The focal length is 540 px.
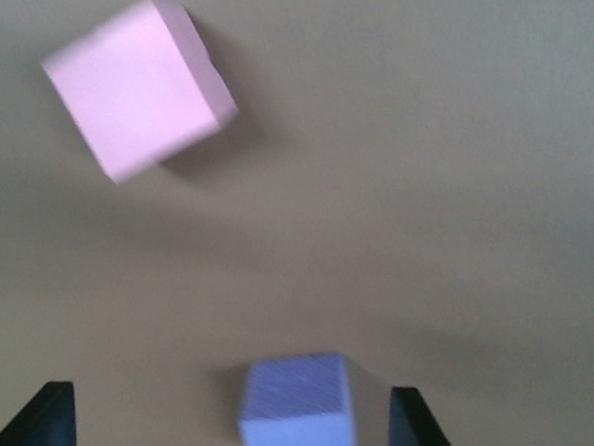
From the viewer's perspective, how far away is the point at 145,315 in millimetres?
346

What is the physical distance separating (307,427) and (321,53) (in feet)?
0.66

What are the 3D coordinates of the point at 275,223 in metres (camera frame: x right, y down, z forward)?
(-0.013, 0.000, 0.321)

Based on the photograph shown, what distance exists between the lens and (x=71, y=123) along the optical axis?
0.31 meters

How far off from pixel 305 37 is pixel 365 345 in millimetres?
190

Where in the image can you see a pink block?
(140, 84)

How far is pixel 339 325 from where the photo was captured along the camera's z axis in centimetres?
34.0

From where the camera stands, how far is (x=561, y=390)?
347 millimetres

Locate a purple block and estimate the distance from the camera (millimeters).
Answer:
(299, 443), 294 millimeters

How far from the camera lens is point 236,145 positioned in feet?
1.01

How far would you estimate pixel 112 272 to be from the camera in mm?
337

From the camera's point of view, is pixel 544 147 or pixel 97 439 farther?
pixel 97 439

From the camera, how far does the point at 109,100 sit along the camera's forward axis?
0.791ft

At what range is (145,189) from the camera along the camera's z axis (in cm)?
31.8

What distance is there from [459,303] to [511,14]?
0.17m

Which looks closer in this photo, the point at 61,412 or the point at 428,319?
the point at 61,412

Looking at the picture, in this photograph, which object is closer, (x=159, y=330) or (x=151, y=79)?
(x=151, y=79)

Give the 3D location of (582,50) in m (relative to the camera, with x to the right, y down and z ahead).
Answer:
(0.147, -0.090, 0.282)

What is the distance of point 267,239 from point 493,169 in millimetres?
136
